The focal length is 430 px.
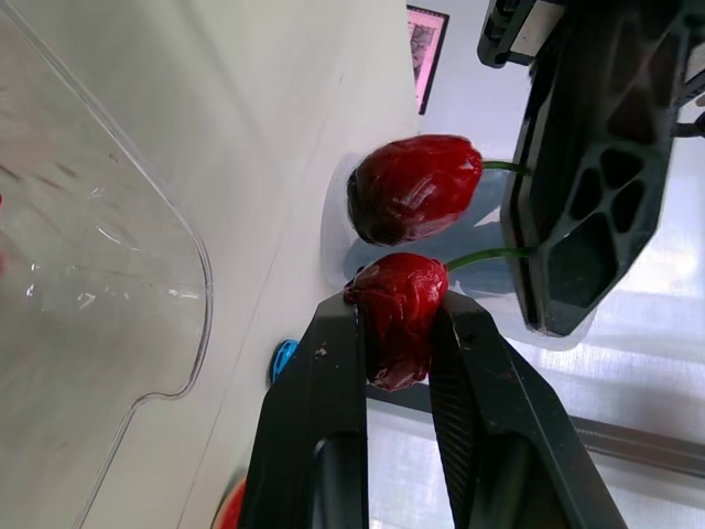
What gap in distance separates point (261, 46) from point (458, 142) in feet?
0.80

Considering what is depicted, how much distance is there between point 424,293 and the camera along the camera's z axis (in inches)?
3.56

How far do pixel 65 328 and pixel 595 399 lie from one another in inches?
29.53

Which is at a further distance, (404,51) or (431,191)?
(404,51)

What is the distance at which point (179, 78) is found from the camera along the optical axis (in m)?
0.22

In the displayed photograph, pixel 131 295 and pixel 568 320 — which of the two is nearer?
pixel 568 320

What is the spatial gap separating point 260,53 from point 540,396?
0.943 ft

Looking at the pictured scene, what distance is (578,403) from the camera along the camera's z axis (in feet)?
2.28

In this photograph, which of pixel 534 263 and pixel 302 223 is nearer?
pixel 534 263

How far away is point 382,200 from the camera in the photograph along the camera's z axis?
0.09 meters

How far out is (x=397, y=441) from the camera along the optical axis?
72.4 centimetres

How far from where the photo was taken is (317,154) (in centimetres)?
39.6

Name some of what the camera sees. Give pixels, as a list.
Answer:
- stem (479, 256)

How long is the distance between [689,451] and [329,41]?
760 mm

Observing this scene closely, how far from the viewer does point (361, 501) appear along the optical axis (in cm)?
6.1

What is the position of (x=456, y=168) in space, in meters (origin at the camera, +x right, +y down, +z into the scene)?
(0.021, -0.019, 0.087)

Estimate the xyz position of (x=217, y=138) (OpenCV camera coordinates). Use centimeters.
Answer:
(-8.0, -7.5, 25.5)

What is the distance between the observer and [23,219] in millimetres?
156
